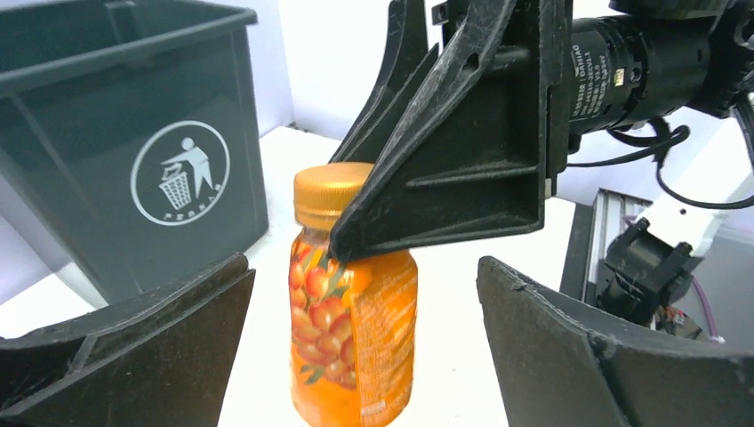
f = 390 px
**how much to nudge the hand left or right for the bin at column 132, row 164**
24.6 centimeters left

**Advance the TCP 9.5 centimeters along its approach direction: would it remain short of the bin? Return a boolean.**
True

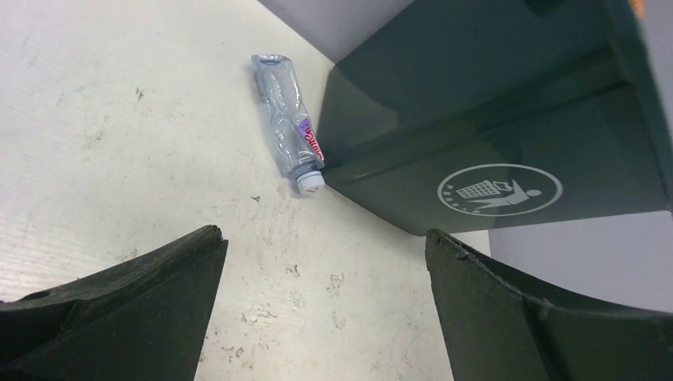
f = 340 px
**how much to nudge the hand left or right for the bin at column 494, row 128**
14.5 centimeters right

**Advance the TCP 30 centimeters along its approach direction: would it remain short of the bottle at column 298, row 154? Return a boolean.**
False

